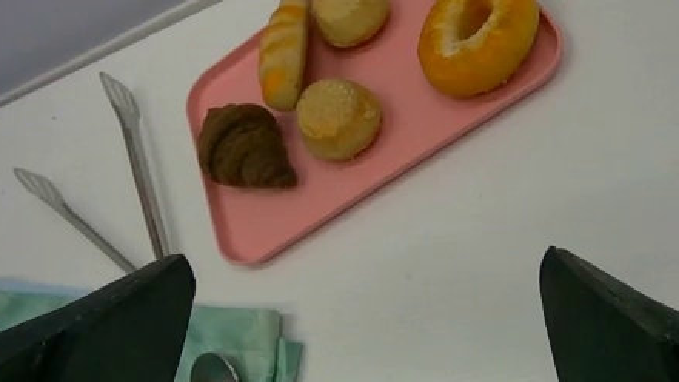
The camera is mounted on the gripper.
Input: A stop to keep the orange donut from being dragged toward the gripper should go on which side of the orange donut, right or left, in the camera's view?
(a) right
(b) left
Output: (b)
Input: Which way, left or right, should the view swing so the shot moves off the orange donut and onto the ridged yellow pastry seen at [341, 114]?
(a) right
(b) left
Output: (b)
